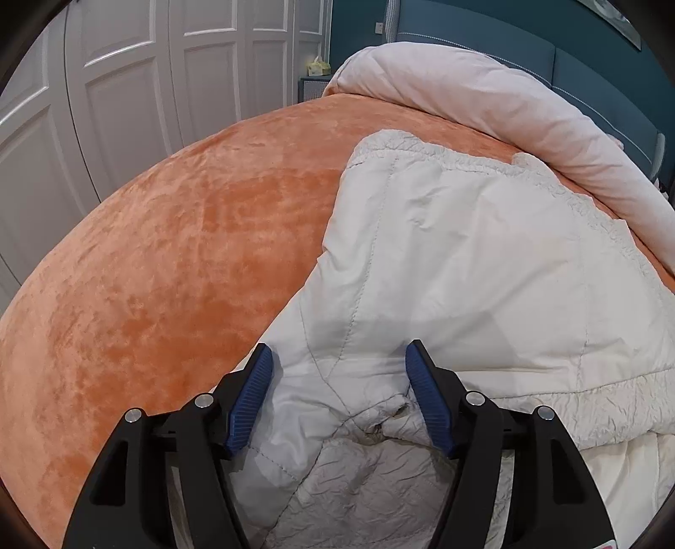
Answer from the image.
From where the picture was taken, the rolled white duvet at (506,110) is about 42.2 centimeters away.
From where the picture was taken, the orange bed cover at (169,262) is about 14.4 centimeters away.
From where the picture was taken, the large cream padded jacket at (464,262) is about 12.1 centimeters away.
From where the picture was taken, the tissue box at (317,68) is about 122.0 centimeters away.
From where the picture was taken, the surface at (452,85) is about 45.2 centimeters away.
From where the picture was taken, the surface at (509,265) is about 11.5 centimeters away.
